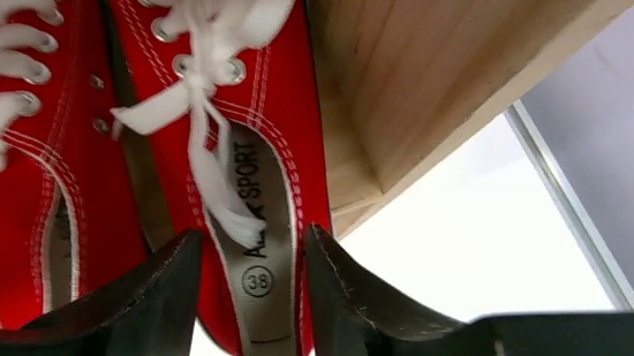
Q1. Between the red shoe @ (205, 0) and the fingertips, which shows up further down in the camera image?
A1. The fingertips

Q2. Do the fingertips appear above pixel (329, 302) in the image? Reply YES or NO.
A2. YES

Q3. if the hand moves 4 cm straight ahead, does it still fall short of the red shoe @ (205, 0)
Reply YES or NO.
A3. YES

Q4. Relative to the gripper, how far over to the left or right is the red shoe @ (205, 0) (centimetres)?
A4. Left by 1.7 cm

